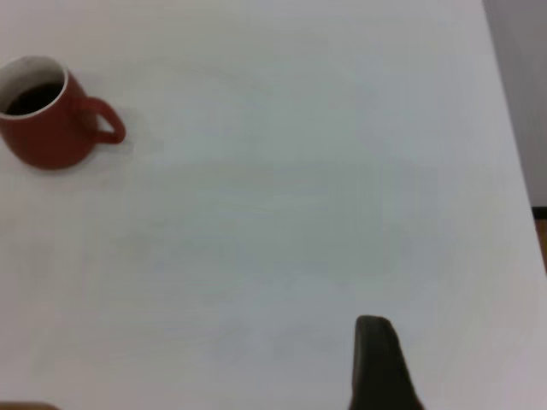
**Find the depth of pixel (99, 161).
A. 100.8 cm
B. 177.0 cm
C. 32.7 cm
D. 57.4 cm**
D

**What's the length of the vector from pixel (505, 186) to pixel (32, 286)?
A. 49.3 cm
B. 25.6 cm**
A

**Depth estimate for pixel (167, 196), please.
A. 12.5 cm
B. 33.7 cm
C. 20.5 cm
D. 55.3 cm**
D

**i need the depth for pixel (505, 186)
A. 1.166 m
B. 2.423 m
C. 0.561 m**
C

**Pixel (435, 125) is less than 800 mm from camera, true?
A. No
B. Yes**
B

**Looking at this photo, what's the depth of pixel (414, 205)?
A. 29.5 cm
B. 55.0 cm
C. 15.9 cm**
B

